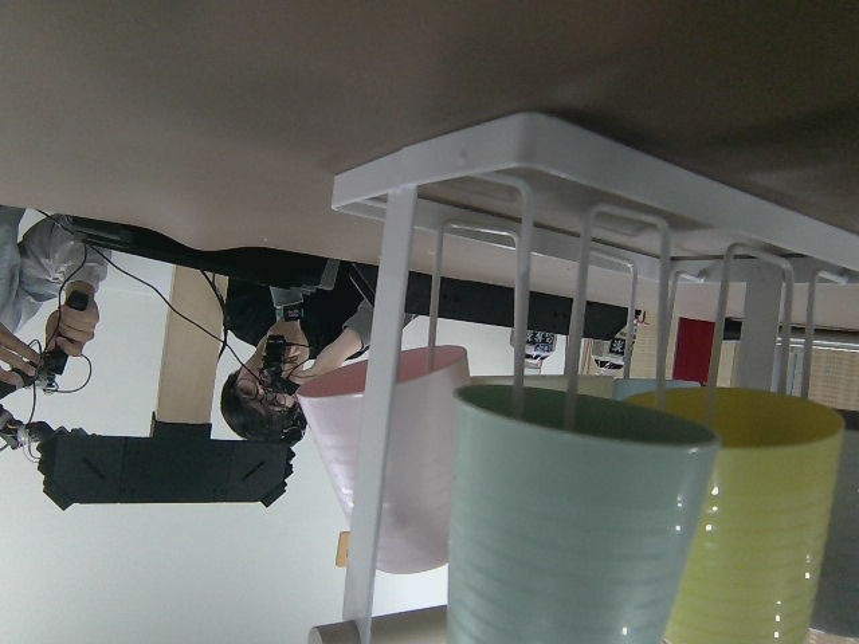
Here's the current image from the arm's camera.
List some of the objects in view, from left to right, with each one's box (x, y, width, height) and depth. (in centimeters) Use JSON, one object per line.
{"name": "pink cup", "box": [298, 346, 172, 227], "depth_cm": 24.7}
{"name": "white metal cup rack", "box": [333, 113, 526, 531], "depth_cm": 16.7}
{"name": "light green cup", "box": [448, 385, 270, 259], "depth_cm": 15.1}
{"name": "yellow cup", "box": [666, 388, 178, 256], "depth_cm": 20.0}

